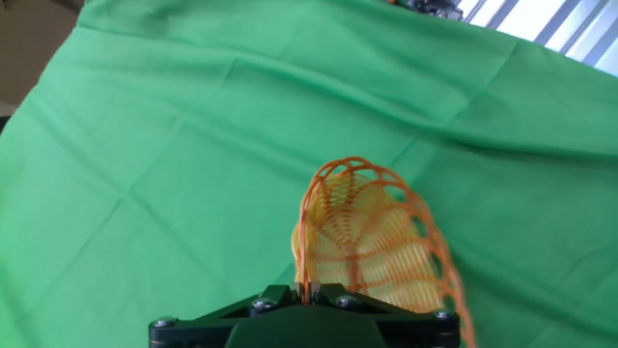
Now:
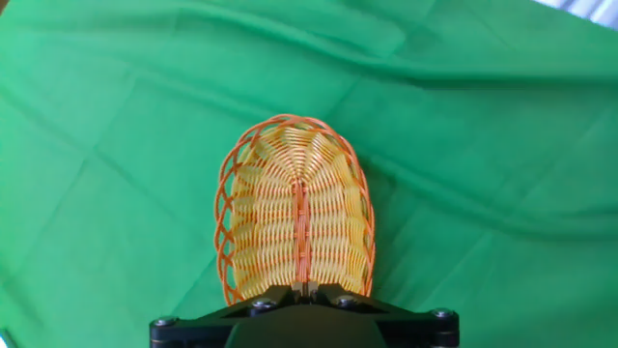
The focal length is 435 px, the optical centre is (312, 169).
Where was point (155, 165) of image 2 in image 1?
[191, 213]
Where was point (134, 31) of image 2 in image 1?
[186, 77]
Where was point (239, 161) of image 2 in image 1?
moved
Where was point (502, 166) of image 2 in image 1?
[572, 249]
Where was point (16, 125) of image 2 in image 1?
[55, 159]
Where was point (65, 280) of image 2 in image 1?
[79, 328]
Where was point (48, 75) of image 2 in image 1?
[95, 113]
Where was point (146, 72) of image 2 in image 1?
[193, 118]
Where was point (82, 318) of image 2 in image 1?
out of view
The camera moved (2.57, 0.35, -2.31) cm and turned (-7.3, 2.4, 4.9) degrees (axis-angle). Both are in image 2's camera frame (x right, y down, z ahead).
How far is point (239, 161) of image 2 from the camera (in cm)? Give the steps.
Same point in image 1: it moved, so can't triangulate
Depth ≈ 42.7 cm
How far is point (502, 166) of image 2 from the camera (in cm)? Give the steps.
Same point in image 1: (572, 249)
Lens distortion: small
Corrected for the turn = (572, 249) rotated by (7.3, -2.4, -4.9) degrees = (548, 171)
Parallax in x = 548 − 502 = 46 px
Pixels from centre = 548 − 312 = 236 px
Depth = (focal length × move right − pixels from centre × move ahead) ÷ parallax = (435 × 2.57 − 236 × (-2.31)) ÷ 46 = (1117.95 − (-545.16)) ÷ 46 = 1663.11 ÷ 46 = 36.2 cm
